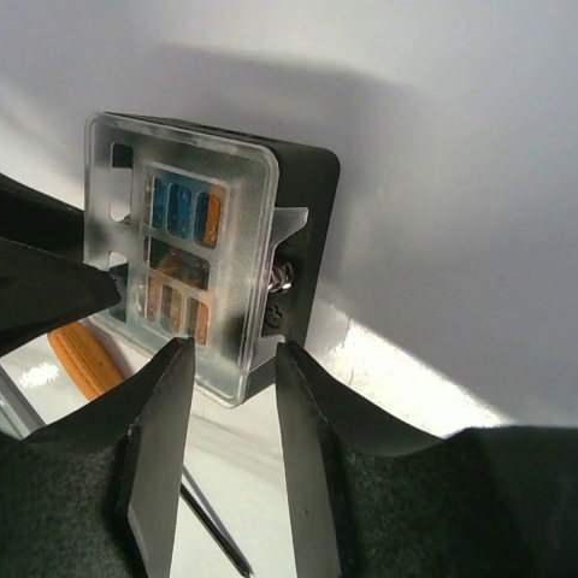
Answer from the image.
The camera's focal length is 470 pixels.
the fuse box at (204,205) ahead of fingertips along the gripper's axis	4 centimeters
